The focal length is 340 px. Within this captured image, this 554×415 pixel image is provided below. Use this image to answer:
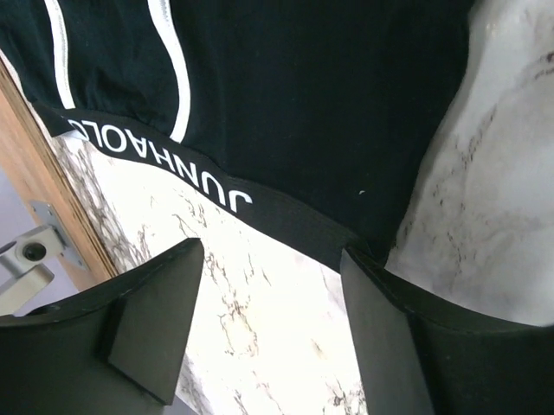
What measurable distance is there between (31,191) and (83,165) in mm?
191

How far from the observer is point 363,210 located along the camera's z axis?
5.12 inches

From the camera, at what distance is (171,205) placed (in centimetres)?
23.8

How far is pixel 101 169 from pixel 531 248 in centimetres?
29.9

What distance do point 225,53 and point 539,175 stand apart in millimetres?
112

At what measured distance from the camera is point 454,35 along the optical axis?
0.09 meters

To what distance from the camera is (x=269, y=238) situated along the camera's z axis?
185 mm

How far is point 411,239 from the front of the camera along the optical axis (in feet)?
0.42

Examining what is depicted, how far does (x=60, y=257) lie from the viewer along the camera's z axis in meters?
0.50

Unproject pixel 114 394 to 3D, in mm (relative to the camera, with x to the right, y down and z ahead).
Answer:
(-38, 42, 77)

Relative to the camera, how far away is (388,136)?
0.11 meters

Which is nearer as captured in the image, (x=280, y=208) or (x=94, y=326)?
(x=94, y=326)

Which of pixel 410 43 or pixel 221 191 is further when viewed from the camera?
pixel 221 191

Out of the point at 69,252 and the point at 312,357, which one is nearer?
the point at 312,357

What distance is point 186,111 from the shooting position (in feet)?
0.53

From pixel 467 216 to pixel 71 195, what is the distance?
0.39m

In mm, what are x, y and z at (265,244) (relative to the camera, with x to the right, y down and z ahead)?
(-8, 18, 190)
